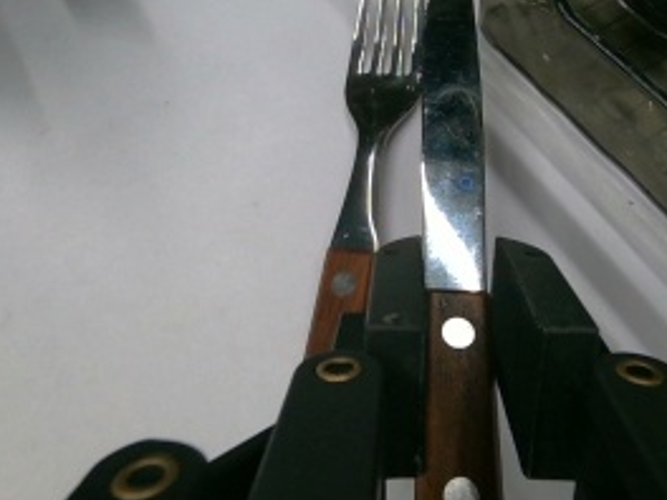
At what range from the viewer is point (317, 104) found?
172mm

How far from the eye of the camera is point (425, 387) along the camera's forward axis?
7.9 centimetres

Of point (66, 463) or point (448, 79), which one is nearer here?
point (448, 79)

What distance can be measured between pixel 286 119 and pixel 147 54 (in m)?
0.060

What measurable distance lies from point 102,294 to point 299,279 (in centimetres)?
5.3

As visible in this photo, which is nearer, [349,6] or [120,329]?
[120,329]

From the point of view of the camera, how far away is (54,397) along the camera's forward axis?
14.4cm

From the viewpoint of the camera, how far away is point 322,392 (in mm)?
65

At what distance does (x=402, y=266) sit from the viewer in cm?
9.0

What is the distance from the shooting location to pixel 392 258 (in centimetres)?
9.3

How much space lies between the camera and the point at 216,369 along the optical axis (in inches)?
5.50

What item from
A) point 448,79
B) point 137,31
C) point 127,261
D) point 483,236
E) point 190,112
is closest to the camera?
point 483,236

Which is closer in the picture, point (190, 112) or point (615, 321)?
point (615, 321)

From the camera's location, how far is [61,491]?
0.438 ft

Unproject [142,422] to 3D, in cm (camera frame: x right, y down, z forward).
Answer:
(-4.5, 4.1, 13.7)

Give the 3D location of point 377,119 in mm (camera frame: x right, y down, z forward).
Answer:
(13, -38, 160)

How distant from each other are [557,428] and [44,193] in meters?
0.159

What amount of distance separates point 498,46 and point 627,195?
0.063m

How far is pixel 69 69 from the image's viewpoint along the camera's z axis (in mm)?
196

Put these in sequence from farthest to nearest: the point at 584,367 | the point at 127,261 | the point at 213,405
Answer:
the point at 127,261 → the point at 213,405 → the point at 584,367

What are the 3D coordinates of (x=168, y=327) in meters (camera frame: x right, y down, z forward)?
(-0.042, 0.020, 0.147)

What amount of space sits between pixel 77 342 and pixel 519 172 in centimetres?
12.6
